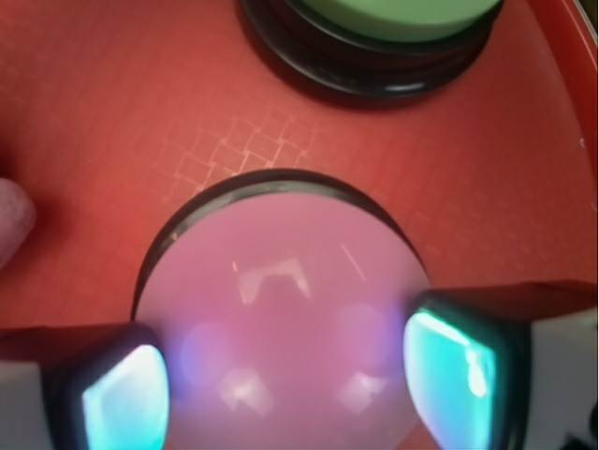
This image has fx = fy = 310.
### Could you tell me how far apart the surface at (523,76) and the surface at (452,88) really are?
Roughly 1.3 inches.

### Tell me the distance between the camera and the surface at (173,286).
Roughly 2.7 inches.

### Looking at this photo, what's the depth of the surface at (256,229)?
Roughly 2.6 inches.

### Compute the depth of the surface at (306,412) in camera coordinates.
Roughly 2.8 inches.

### What distance is the surface at (41,199) from the camera at?
Roughly 3.8 inches.

### I need the actual distance from the surface at (256,229) to the surface at (41,199), not the on-screen one.
Roughly 3.2 inches.

### How far does the surface at (523,76) lie from the point of view of this shot?
Roughly 4.2 inches.

### camera to the surface at (452,88) distance pls
Roughly 4.2 inches.

